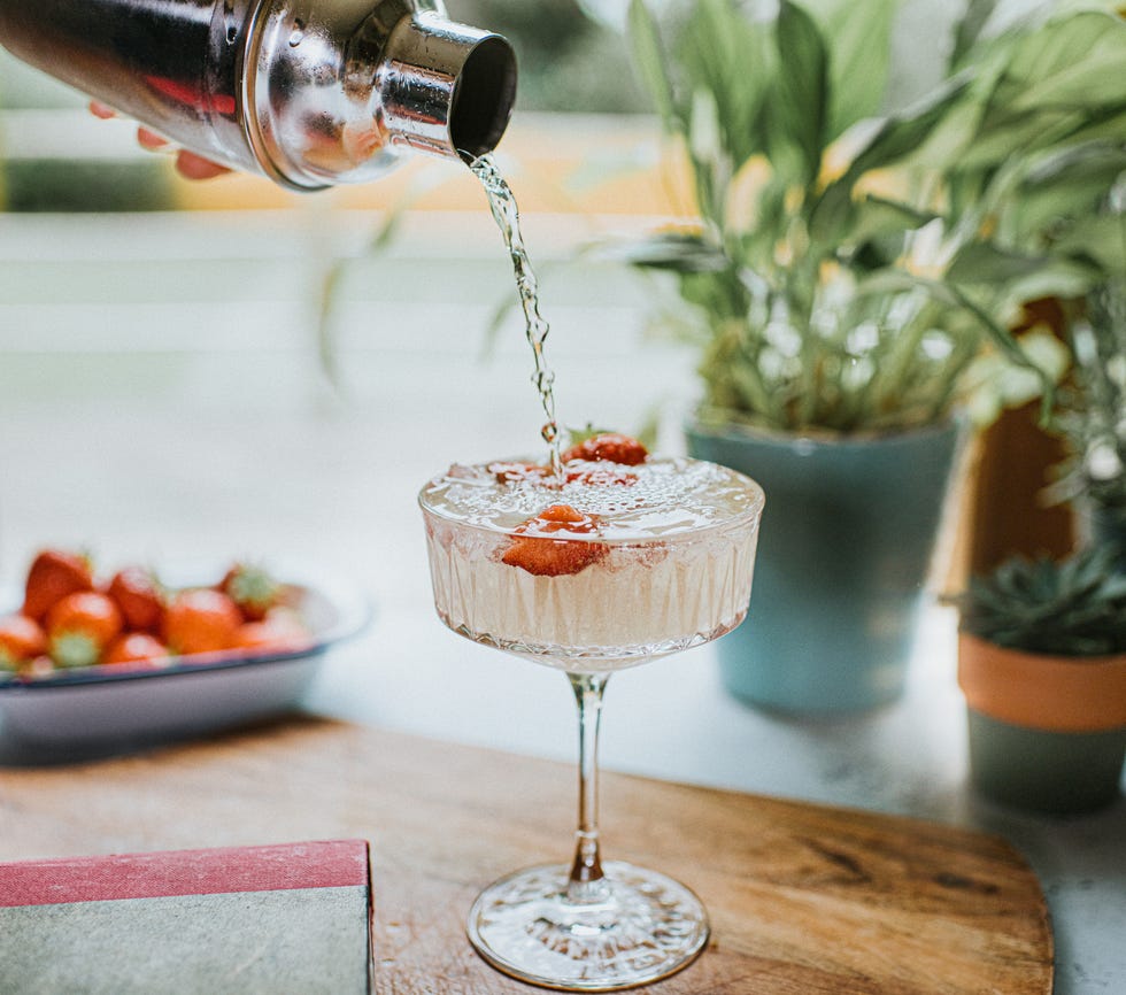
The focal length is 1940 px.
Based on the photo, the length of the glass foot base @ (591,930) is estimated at 7.7 cm.
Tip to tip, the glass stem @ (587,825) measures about 7.6 cm.
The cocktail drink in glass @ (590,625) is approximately 8.8 cm in width.
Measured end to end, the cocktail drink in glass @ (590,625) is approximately 17.0 cm.
